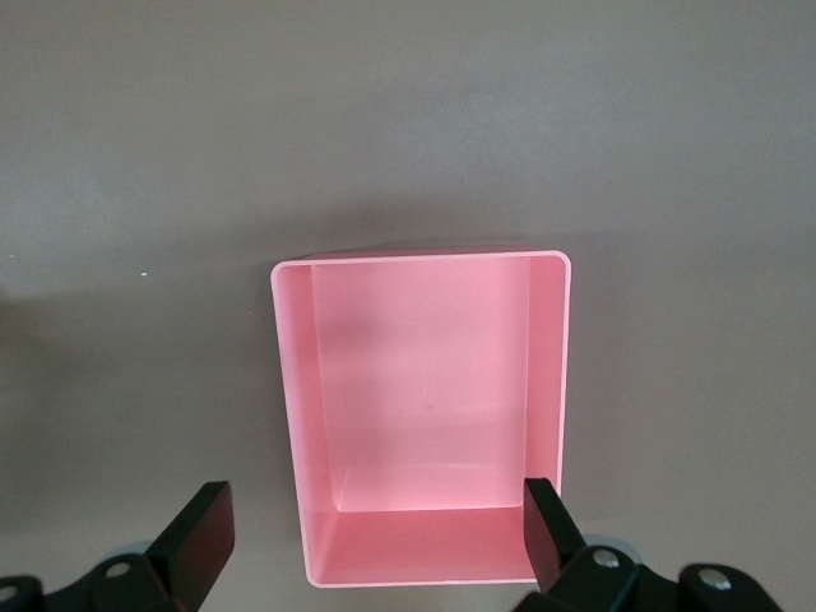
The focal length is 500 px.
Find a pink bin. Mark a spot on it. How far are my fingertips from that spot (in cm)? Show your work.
Where the fingertips would meet: pixel (378, 487), depth ≈ 16.4 cm
Pink bin: pixel (421, 413), depth ≈ 53.5 cm
Ahead = object depth - fingertip depth = 53.5 - 16.4 = 37.1 cm
Right of the fingertips ≈ 2.2 cm
Down from the fingertips ≈ 5.5 cm
Straight-line distance = √(ahead² + right² + down²) = √(37.1² + 2.2² + 5.5²) = 37.6 cm
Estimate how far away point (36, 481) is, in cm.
56.1
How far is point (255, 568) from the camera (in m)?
0.589
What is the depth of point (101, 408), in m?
0.537
